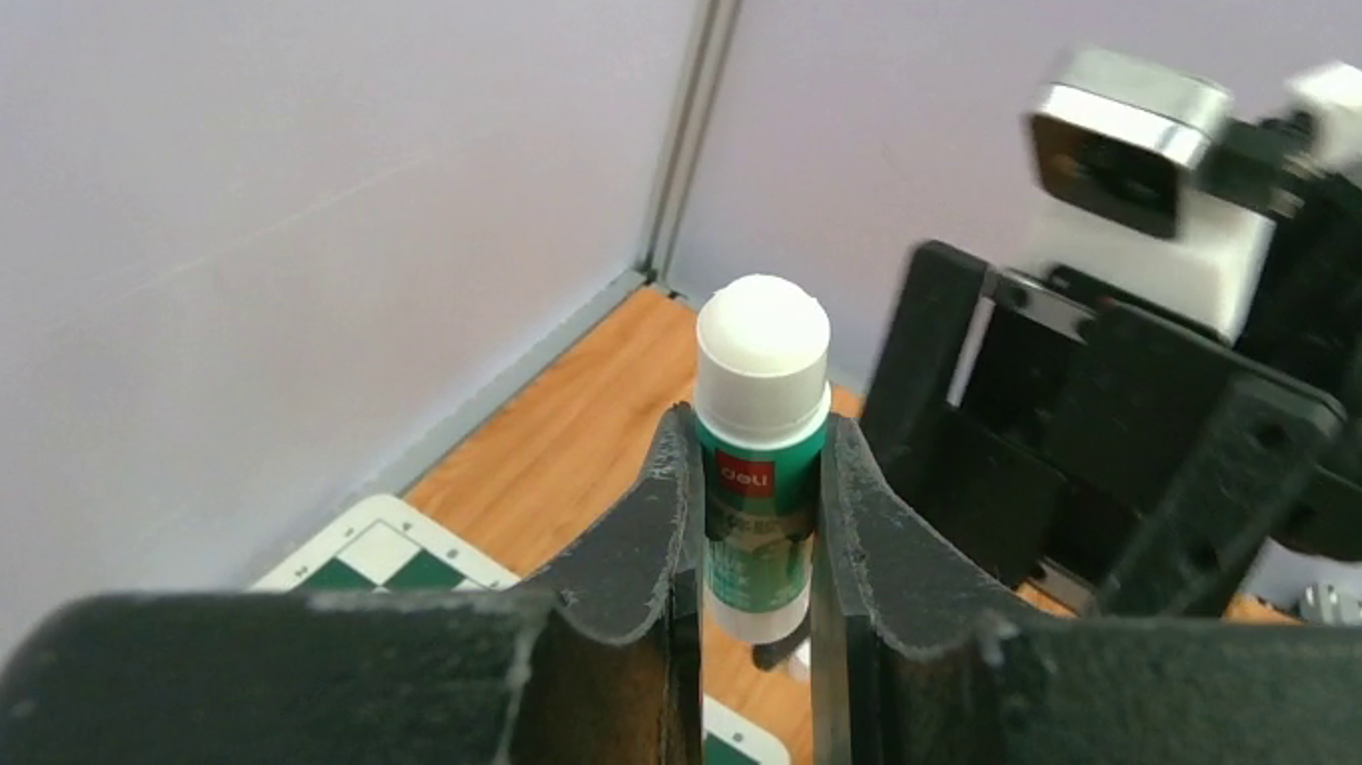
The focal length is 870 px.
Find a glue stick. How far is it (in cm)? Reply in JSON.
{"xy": [759, 392], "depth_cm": 11.1}
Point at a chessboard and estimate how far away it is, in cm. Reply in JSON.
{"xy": [384, 550], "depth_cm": 55.9}
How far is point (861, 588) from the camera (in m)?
0.08
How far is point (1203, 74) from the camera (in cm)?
65.4
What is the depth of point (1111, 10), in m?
0.66
